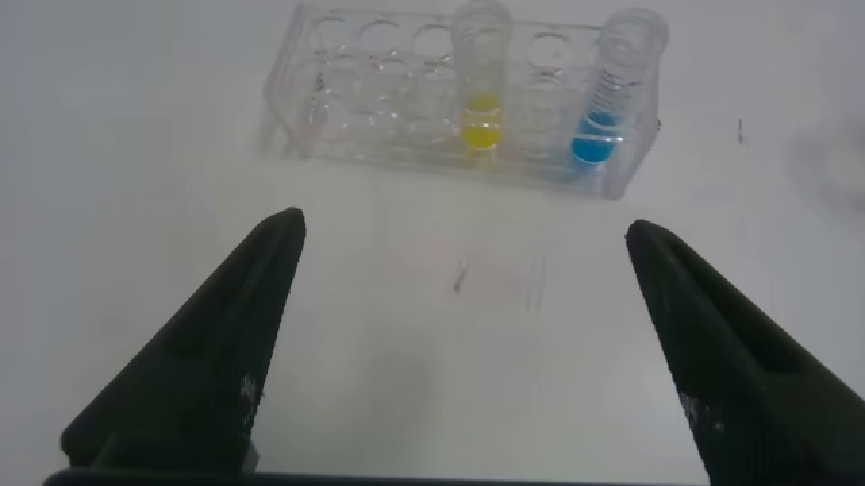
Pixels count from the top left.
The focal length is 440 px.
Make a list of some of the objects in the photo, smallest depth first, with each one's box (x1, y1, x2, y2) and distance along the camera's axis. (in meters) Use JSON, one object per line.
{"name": "tube with blue liquid", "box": [572, 8, 669, 167], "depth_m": 0.209}
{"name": "tube with yellow liquid", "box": [451, 0, 512, 151], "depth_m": 0.222}

